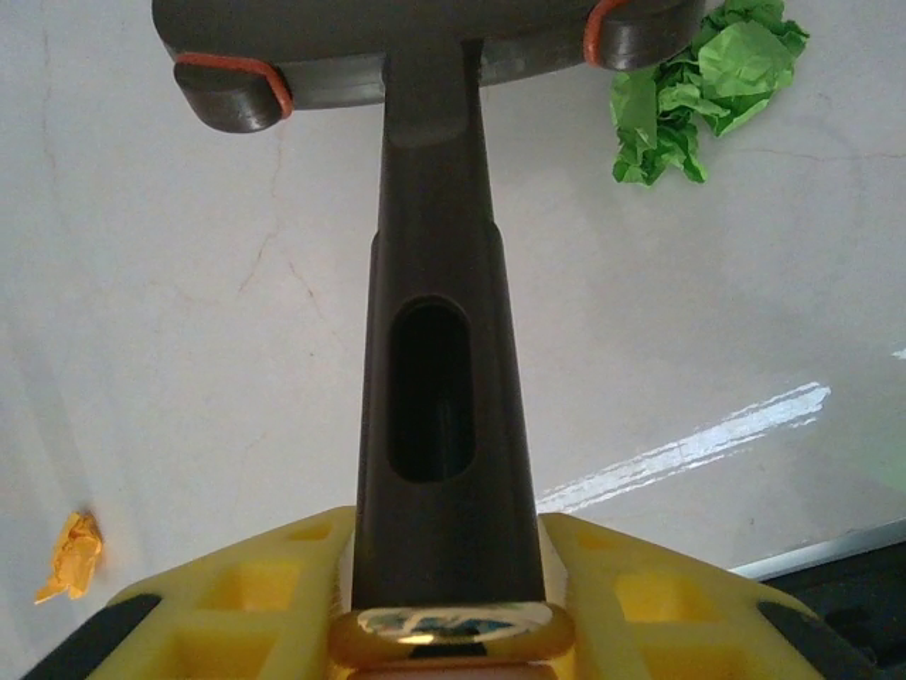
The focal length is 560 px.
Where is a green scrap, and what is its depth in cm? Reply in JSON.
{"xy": [738, 63], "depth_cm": 16.6}
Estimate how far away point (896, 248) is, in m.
0.18
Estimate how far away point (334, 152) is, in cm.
25.2
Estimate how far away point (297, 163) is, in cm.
26.1
